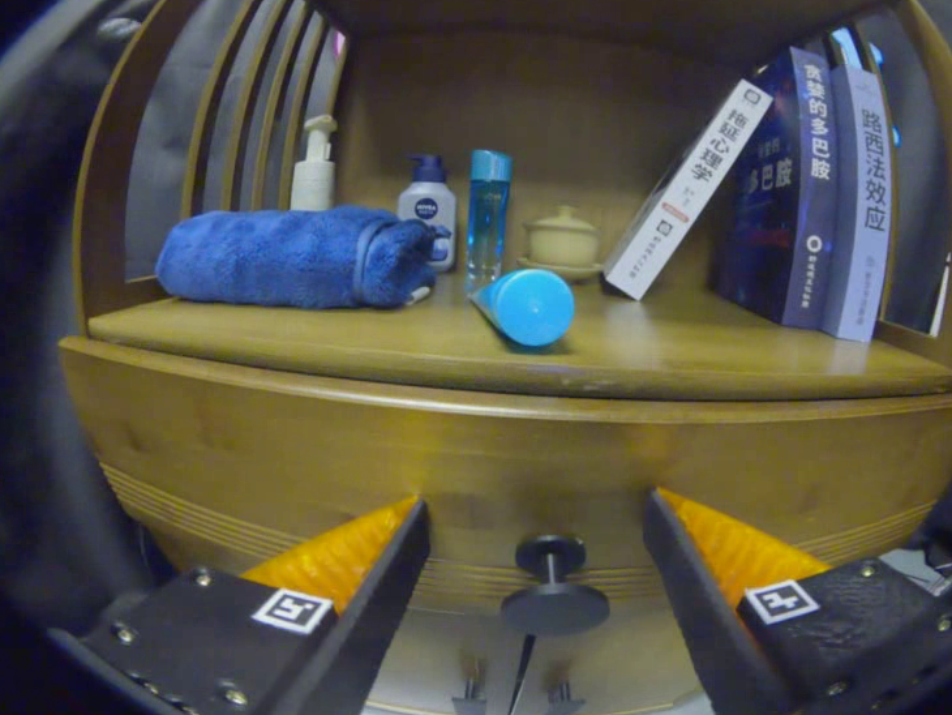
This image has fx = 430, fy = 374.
Q1. If both were identical tools, which would look larger to this wrist camera, the blue tube or the tall blue bottle near (487,210)?
A1. the blue tube

Q2. Tapping the rolled blue towel near (291,257) on its right edge sends it which way, away from the centre or toward the centre of the image?
A2. away from the centre

Q3. Which side of the rolled blue towel near (291,257) would you tap to send it away from the middle of the picture, right or left?
A3. right

Q4. If the camera may only move in a straight line, which of the blue tube or the dark cap near (428,168) is the shorter trip to bump?
A4. the blue tube

Q5. If the camera image is displayed rotated a half-turn, which side, right or left, would the white pump bottle near (313,166) be on relative to the tall blue bottle near (487,210)?
A5. right

Q6. On a centred gripper, which side is a bumper pad against the white pump bottle near (313,166) least needed, right or left?
A6. right

